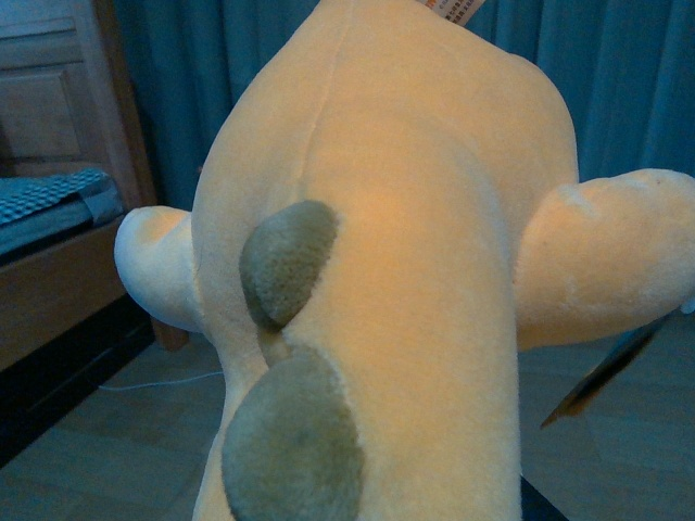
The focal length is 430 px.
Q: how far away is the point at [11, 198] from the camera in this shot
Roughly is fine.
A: 862 mm
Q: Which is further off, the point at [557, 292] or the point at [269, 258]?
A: the point at [557, 292]
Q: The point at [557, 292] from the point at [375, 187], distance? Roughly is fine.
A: 56 mm
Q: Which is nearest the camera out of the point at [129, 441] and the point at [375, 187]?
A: the point at [375, 187]
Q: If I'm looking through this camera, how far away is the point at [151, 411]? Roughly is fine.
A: 1037 mm
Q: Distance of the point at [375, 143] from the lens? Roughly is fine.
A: 79 mm
